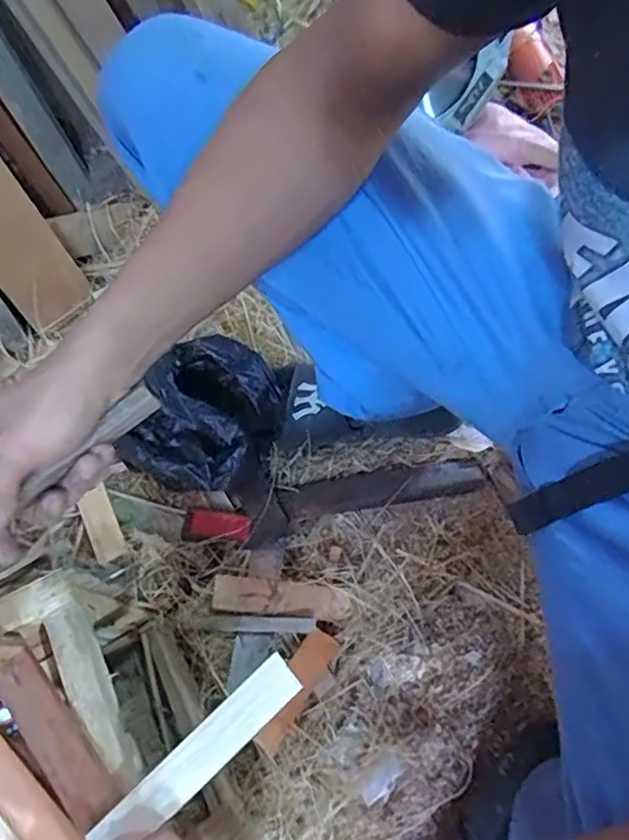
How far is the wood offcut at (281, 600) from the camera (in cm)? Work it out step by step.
Endpoints: (212, 592), (350, 605)
Actual size ≈ 15.2 cm
Size in the image = sqrt((350 - 212)^2 + (605 - 592)^2) = 139 px
Focal length ≈ 620 px
Depth = focal length * actual size / size in the image = 620 * 15.2 / 139 = 67.8 cm
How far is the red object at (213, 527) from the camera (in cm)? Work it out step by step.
Endpoints: (183, 524), (252, 526)
Actual size ≈ 8.1 cm
Size in the image = sqrt((252 - 183)^2 + (526 - 524)^2) = 69 px
Depth = focal length * actual size / size in the image = 620 * 8.1 / 69 = 72.8 cm
